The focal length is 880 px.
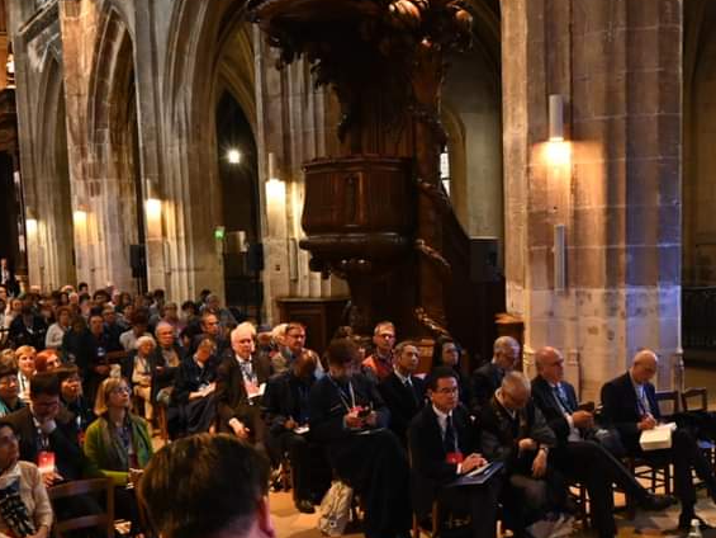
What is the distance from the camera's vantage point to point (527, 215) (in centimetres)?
834

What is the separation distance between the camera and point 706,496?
6.29 meters

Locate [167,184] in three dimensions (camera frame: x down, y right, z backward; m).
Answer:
(-1.63, -3.71, -17.80)

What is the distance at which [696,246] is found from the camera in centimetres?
1657

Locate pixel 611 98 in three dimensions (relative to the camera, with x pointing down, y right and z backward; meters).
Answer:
(-1.52, 2.27, -7.82)

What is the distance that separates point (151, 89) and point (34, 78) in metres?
9.55

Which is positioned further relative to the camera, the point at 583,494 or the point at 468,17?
the point at 468,17

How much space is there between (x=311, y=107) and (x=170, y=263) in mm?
6048

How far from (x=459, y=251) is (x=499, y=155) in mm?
12488

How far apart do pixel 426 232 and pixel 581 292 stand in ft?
5.39

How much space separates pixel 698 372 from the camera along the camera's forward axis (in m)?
12.2

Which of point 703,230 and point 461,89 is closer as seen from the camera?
point 703,230

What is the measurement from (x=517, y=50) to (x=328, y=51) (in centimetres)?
183

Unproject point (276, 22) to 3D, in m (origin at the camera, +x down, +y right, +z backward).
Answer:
(-2.23, -0.72, -8.24)

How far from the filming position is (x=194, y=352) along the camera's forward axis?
348 inches

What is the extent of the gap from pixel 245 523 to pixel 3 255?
98.3 feet

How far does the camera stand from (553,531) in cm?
506

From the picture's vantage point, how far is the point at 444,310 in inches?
354

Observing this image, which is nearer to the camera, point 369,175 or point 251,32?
point 369,175

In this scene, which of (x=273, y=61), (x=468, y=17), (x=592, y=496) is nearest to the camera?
(x=592, y=496)

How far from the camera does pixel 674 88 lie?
7712 millimetres

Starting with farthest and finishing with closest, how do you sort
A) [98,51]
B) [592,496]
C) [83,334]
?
[98,51] → [83,334] → [592,496]

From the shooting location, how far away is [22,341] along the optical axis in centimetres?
1329
